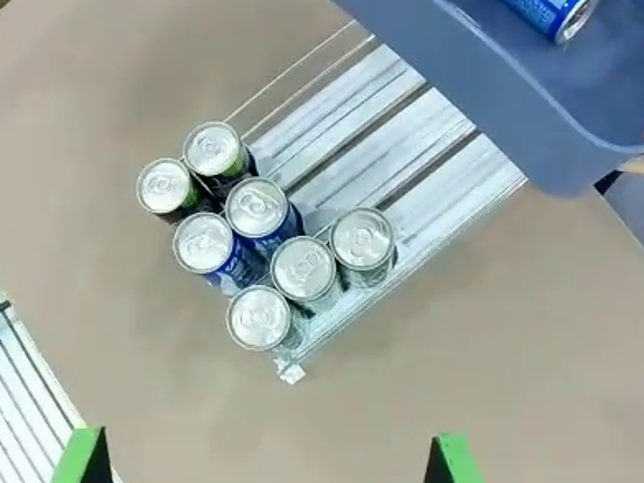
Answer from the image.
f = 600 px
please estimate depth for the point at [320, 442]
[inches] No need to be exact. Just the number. 23
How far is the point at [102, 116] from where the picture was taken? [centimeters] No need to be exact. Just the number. 68
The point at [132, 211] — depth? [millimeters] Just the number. 650
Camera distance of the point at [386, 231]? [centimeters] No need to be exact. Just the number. 47
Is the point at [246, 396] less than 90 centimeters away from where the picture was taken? yes
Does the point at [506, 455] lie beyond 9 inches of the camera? yes
